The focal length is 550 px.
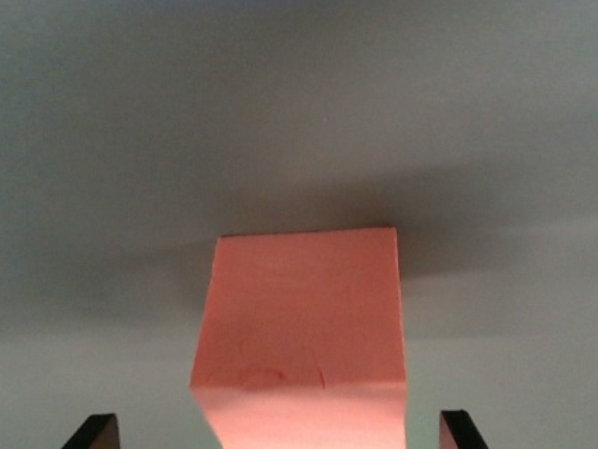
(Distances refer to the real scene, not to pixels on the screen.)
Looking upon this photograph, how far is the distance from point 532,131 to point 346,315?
79mm

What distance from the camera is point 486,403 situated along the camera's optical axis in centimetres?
27.7

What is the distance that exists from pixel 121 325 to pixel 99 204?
75 millimetres

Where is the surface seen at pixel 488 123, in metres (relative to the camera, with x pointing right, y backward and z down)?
(0.056, -0.159, -0.030)

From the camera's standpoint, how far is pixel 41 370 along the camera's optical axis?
28.0 centimetres

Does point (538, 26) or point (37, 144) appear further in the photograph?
point (37, 144)

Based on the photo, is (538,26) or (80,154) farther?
(80,154)

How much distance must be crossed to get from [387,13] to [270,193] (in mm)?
72

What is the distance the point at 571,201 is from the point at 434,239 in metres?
0.048

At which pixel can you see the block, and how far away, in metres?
(303, 349), 0.161 metres

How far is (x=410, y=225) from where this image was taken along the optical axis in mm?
192

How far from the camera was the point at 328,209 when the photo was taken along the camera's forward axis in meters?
0.189

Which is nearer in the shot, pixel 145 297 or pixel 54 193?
pixel 54 193

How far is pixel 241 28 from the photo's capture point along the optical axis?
0.145 meters

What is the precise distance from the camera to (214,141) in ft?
0.562

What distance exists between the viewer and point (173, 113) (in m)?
0.165

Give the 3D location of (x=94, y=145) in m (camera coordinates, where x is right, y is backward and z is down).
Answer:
(-0.065, -0.175, -0.025)

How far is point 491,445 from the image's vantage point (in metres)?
0.311
